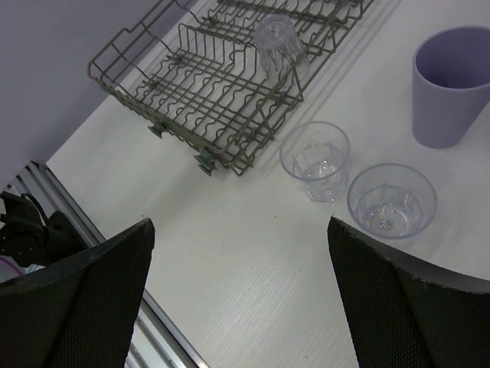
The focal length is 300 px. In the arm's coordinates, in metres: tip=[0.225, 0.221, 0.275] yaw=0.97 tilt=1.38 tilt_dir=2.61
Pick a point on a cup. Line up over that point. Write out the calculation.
Cup: at (452, 63)
Where the gripper would land: (315, 299)
Offset right in the picture ~ 0.197 m
Offset up in the picture ~ 0.229 m
Picture right, in the arm's axes = (cos(yaw), sin(yaw)) = (cos(0.97), sin(0.97)) = (0.565, 0.825)
Picture up, in the arm's axes = (-sin(yaw), cos(yaw)) = (-0.825, 0.565)
Move = offset right * picture right + offset up * picture up = 0.197 * (0.565, 0.825) + 0.229 * (-0.825, 0.565) = (-0.078, 0.292) m
New position = tip + move = (0.225, 0.221) + (-0.078, 0.292) = (0.147, 0.513) m
Distance to move = sqrt((-0.078)**2 + 0.292**2) = 0.302 m
Already lined up (within 0.02 m)? 0.302 >= 0.02, so no
